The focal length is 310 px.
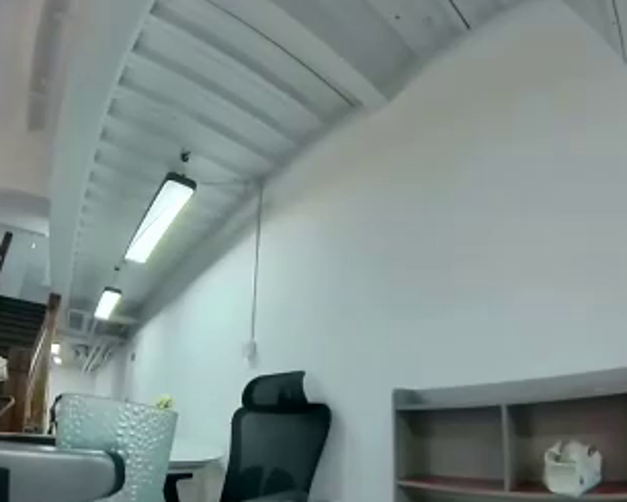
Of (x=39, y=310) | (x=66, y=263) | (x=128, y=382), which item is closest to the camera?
(x=66, y=263)

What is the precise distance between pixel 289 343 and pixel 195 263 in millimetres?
1787

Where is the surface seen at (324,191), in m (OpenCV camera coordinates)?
(0.059, -0.313, 1.685)

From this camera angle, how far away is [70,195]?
196.0 cm

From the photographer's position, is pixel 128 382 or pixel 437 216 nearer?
pixel 437 216

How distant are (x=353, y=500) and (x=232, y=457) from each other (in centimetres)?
58.4

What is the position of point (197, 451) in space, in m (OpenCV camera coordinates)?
(-0.636, 1.048, 1.350)

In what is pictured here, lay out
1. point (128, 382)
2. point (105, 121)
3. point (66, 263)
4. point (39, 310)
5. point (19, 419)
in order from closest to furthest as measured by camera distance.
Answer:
point (19, 419) → point (105, 121) → point (66, 263) → point (39, 310) → point (128, 382)

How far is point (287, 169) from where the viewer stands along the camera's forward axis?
2.090 m

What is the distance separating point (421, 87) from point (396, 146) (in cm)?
34.3

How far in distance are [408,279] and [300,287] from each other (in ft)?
1.988

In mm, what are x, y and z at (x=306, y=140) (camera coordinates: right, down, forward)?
(-42, -711, 2047)

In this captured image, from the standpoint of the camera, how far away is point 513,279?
2.716 ft

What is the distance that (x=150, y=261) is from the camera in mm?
3279

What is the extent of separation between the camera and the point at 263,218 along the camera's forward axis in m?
2.112

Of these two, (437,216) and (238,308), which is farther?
(238,308)

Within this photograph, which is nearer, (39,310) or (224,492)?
(224,492)

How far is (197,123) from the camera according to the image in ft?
6.323

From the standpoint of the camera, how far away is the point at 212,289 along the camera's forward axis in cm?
237.4

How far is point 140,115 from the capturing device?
1.815m

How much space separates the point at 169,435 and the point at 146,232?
234.6 cm

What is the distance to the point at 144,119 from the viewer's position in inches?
72.56

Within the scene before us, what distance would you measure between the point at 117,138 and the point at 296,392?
198.8cm
